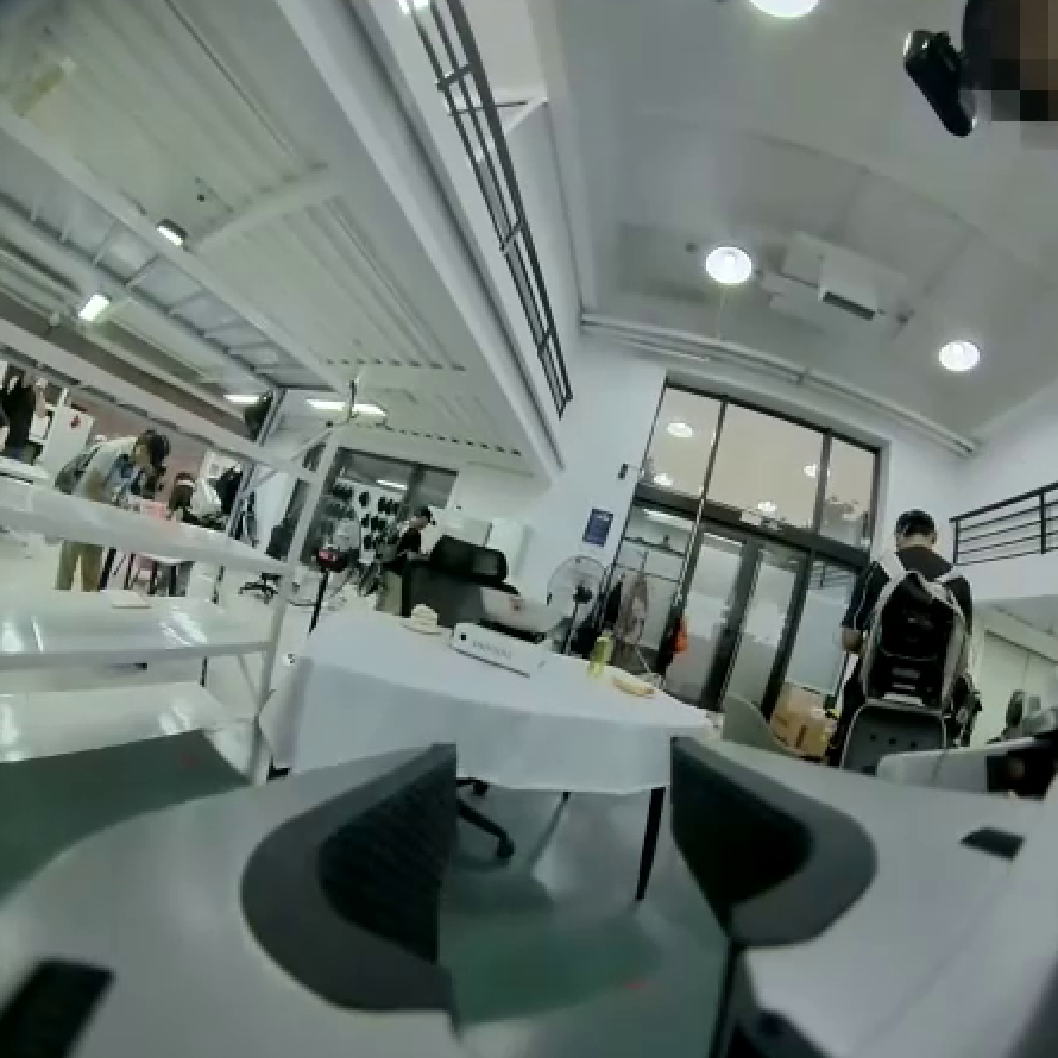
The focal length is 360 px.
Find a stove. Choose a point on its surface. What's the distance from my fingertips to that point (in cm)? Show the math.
Where the fingertips would meet: at (591, 743), depth ≈ 11.0 cm
Stove: at (498, 647), depth ≈ 101.6 cm
Forward = object depth − fingertip depth = 101.6 − 11.0 = 90.6 cm
Right of the fingertips ≈ -20.6 cm
Down from the fingertips ≈ 14.9 cm
Total distance = √(forward² + right² + down²) = √(90.6² + (-20.6)² + 14.9²) = 94.1 cm
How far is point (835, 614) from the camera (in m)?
4.257
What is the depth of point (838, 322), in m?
3.308
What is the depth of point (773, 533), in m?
4.376
